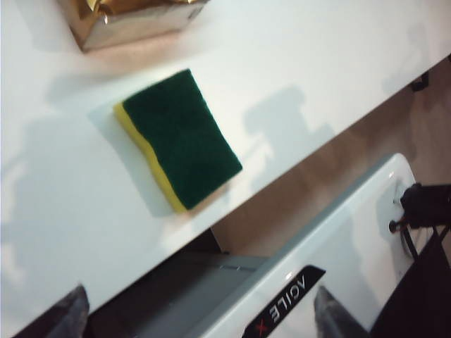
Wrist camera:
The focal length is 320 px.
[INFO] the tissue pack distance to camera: 0.24 meters
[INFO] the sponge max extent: 0.10 meters
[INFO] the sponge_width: 0.07 meters
